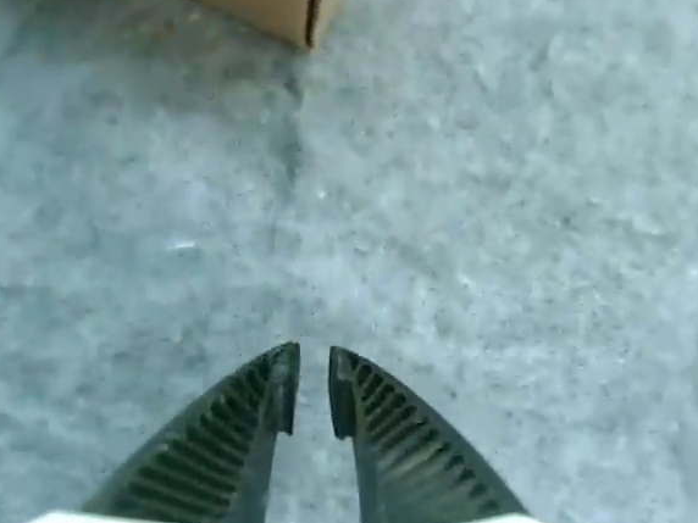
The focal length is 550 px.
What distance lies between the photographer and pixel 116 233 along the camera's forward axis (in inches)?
5.46

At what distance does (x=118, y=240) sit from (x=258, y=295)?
37 mm

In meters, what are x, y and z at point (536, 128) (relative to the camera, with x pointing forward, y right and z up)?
(0.157, 0.054, 0.038)

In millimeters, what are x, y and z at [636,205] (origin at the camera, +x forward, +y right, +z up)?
(156, 81, 16)

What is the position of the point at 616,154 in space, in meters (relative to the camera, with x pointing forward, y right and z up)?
(0.158, 0.077, 0.031)

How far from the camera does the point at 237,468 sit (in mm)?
88

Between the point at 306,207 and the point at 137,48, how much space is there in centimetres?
6.4

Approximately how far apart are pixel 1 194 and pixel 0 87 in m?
0.03

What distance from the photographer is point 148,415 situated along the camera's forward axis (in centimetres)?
13.0

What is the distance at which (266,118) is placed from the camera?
149mm

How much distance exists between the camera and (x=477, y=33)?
0.530 ft

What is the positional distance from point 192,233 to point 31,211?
39 mm

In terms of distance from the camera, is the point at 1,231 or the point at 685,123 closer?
the point at 1,231

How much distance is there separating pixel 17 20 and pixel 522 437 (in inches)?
6.76

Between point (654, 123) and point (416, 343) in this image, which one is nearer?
point (416, 343)

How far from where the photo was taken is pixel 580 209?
0.504 ft

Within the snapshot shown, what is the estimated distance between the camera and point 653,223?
0.15m

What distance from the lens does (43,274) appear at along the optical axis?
0.442ft

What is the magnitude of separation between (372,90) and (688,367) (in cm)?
11.4

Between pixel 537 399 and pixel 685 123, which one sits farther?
pixel 685 123

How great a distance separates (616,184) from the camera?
0.513 ft
